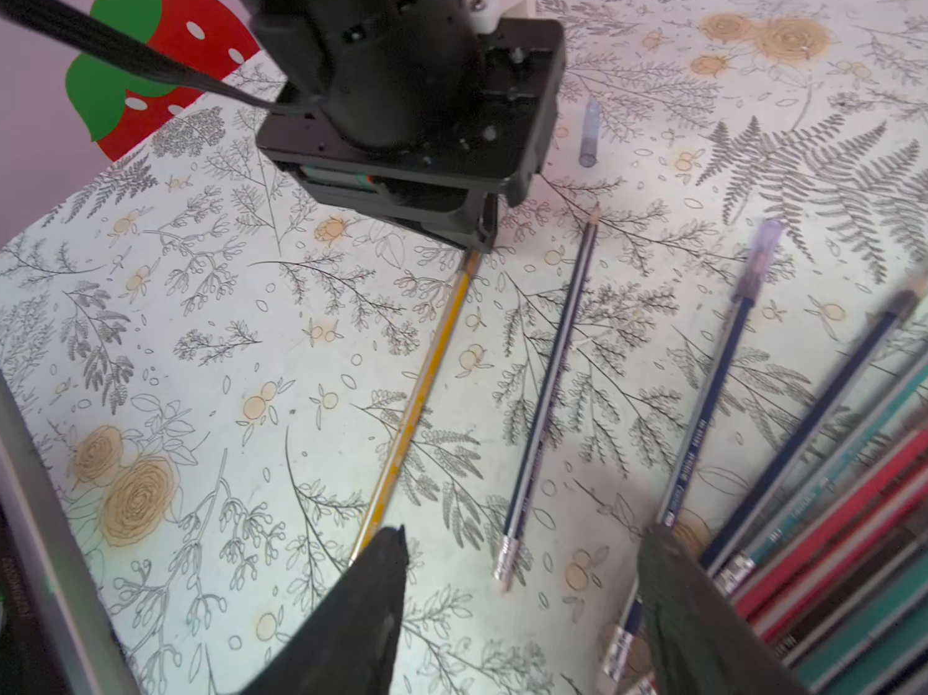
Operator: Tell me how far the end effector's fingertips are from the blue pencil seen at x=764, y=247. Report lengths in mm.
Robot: about 180 millimeters
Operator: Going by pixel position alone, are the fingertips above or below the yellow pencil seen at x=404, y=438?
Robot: below
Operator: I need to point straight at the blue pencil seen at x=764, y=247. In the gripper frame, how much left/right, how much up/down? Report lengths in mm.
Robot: 117 millimeters right / 25 millimeters up
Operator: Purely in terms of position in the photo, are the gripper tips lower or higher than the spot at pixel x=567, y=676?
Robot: higher
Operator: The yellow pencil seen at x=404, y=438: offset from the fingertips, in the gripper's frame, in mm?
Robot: 56 millimeters left / 48 millimeters down / 90 millimeters forward
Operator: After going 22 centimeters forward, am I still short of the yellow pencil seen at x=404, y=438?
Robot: no
